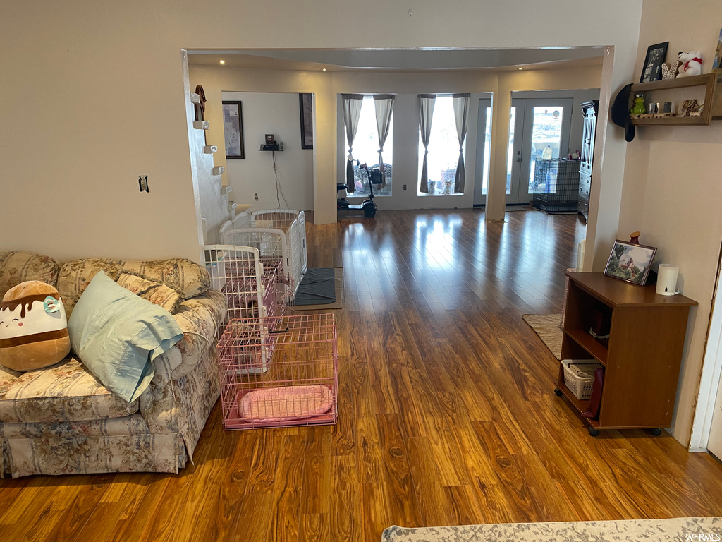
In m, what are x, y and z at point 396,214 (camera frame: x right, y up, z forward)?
(0.65, 1.02, 9.47)

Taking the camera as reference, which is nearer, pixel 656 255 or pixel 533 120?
pixel 656 255

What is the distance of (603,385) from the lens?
8.45 feet

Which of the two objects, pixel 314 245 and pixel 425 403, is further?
pixel 314 245

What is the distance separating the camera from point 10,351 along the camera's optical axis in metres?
2.34

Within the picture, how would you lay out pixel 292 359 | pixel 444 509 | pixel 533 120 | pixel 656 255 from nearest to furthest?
pixel 444 509, pixel 656 255, pixel 292 359, pixel 533 120

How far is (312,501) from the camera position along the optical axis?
7.36 feet

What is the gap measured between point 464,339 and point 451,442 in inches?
53.5

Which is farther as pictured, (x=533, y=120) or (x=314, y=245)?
(x=533, y=120)

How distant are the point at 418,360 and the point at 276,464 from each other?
1.39m

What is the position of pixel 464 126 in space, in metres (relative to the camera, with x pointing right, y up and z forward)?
(1.89, 2.61, 9.46)

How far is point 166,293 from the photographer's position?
2727mm

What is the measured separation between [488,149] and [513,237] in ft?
9.31

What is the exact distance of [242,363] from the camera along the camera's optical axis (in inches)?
133

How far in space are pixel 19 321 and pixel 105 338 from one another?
1.41 feet

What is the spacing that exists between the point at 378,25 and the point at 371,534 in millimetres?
2521

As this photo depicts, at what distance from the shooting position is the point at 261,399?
293 centimetres

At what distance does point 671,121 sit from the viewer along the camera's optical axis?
2488mm

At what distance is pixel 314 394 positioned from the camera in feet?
9.75

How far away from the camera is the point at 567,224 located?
8.45 meters

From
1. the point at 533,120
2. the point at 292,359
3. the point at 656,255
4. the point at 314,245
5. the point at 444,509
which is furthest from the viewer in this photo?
the point at 533,120

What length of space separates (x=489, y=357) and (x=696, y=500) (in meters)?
1.55

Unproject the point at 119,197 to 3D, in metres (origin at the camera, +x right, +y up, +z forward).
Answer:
(-1.41, 0.42, 3.04)
